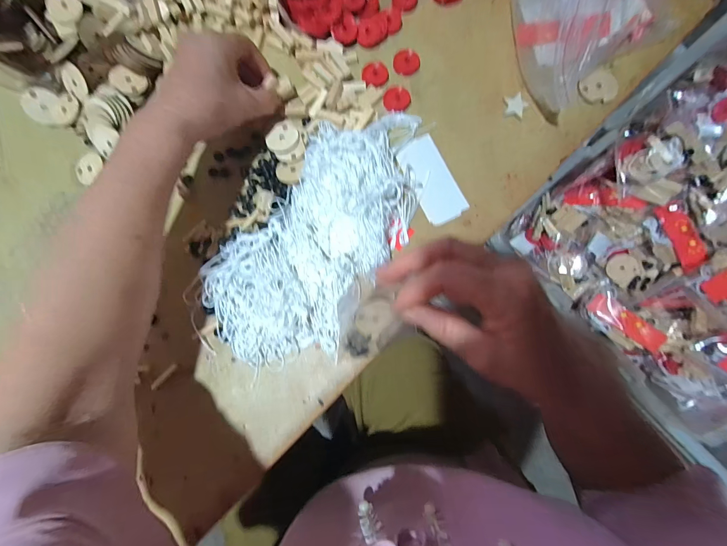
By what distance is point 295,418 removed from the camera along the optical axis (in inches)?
11.85

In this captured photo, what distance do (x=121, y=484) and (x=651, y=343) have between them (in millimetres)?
543

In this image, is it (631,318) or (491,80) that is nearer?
(491,80)

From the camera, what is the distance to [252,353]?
1.013 ft

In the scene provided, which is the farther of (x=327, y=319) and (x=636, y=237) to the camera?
(x=636, y=237)

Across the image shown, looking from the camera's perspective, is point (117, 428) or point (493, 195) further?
point (493, 195)

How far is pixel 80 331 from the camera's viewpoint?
20.7cm

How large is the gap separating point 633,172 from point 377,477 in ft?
1.475

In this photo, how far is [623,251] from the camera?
0.408m

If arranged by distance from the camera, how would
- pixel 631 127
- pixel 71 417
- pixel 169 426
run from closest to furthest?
pixel 71 417
pixel 169 426
pixel 631 127

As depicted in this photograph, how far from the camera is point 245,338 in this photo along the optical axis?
0.307 m

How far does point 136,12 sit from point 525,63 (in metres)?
0.413

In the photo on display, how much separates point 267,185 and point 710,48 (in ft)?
1.545

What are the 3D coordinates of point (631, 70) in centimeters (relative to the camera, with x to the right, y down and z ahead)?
(28.3, -21.3, 33.8)

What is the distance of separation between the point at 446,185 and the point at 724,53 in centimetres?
45.1

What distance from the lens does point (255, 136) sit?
1.152ft

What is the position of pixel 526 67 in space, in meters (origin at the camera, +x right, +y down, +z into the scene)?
(0.173, -0.217, 0.339)

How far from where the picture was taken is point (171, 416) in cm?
30.8

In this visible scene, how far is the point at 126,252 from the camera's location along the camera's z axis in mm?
227

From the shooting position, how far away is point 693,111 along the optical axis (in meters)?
0.361

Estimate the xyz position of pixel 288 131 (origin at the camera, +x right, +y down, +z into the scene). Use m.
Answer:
(-0.079, -0.148, 0.336)

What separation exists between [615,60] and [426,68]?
0.646 ft

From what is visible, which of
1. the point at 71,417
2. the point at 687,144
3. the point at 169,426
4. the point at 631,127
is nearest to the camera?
the point at 71,417
